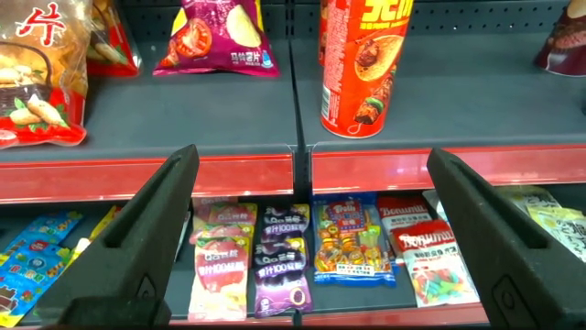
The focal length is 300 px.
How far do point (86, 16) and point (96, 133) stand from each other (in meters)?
0.154

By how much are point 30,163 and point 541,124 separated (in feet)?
1.672

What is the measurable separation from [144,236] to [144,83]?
1.199 ft

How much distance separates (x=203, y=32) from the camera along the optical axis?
364 mm

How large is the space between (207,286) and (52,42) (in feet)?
1.514

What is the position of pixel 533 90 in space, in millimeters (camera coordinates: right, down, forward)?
(299, -98, 374)

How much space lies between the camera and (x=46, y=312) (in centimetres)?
6.0

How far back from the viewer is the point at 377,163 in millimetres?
288

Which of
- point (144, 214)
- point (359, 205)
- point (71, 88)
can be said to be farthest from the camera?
point (359, 205)

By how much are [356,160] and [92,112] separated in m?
0.294

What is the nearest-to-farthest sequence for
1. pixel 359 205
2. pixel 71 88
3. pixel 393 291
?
pixel 71 88, pixel 393 291, pixel 359 205

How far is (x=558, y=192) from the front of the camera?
2.515ft

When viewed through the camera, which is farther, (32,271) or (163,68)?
(32,271)

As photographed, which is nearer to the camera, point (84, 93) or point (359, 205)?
point (84, 93)

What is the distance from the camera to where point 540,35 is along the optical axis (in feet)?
1.655

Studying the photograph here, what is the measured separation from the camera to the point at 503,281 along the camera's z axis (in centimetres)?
8.0

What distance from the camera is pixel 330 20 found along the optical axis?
242 mm

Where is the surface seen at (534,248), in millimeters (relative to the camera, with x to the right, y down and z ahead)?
(63, 21, 78)

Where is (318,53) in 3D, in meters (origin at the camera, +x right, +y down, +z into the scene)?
(0.036, -0.172, 0.449)

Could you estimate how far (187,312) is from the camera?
568 millimetres

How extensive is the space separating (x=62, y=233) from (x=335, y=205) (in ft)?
2.088

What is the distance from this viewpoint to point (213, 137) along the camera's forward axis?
0.295 m

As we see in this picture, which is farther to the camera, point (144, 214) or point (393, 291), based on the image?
point (393, 291)
